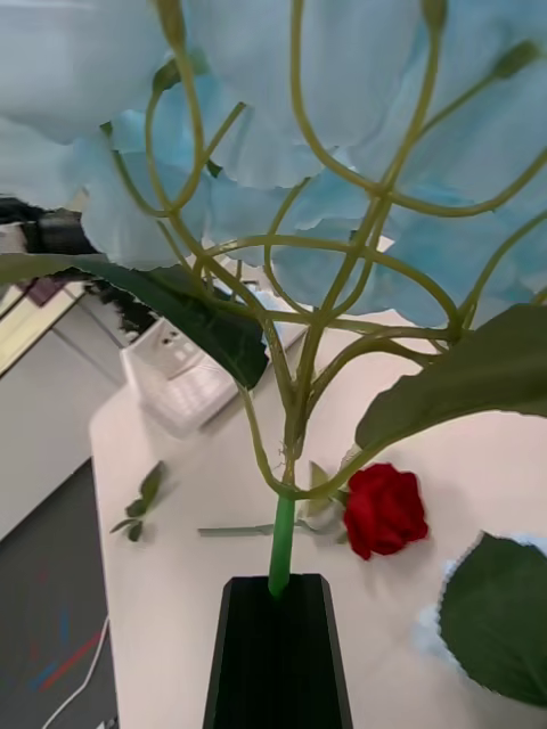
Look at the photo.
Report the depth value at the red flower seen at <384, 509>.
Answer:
0.392 meters
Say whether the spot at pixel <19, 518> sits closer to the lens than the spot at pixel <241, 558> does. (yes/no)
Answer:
No
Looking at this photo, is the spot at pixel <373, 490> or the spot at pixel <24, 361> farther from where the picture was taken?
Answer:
The spot at pixel <24, 361>
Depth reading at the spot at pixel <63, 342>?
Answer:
2.328 meters
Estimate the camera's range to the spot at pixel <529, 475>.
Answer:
0.395 meters
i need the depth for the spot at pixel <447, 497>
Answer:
0.427 meters
